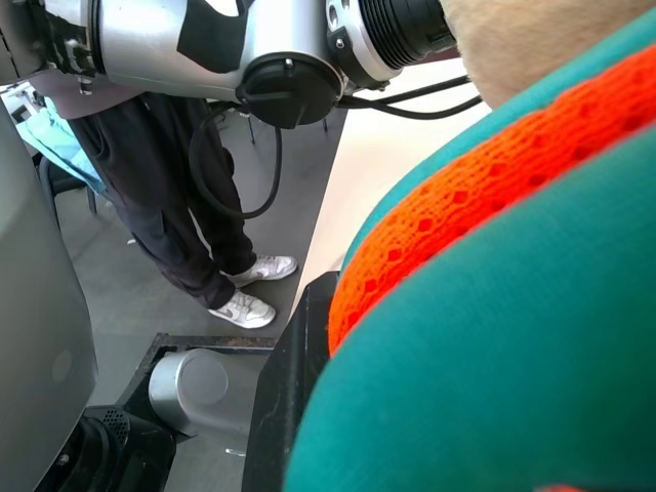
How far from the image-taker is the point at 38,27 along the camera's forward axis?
220 mm

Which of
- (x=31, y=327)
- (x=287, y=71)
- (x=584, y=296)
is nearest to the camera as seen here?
(x=584, y=296)

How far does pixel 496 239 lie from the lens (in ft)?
0.149

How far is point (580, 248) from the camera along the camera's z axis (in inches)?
1.60

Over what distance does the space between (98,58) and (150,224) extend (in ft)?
2.347

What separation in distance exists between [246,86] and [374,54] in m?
0.074

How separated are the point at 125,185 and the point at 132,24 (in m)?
0.710

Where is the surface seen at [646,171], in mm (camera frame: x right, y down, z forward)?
(35, -8, 43)

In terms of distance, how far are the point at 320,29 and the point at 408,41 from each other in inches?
1.86

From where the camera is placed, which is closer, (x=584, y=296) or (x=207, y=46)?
(x=584, y=296)

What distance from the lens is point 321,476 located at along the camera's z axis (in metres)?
0.047

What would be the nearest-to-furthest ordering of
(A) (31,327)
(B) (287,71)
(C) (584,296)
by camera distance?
(C) (584,296) → (A) (31,327) → (B) (287,71)

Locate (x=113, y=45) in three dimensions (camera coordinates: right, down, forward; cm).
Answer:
(-11.4, -10.9, 21.8)

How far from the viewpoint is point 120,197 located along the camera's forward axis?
863 mm

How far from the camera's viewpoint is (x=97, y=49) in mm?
221

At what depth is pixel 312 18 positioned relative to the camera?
0.690 ft

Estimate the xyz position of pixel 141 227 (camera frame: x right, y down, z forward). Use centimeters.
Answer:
(-40.0, -4.2, 89.4)

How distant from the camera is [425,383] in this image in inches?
1.72

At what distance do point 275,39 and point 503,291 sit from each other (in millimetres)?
208

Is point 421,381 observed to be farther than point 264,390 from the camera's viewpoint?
No

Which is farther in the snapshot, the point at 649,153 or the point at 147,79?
the point at 147,79

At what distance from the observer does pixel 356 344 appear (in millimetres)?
51

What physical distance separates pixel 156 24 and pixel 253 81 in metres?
0.058
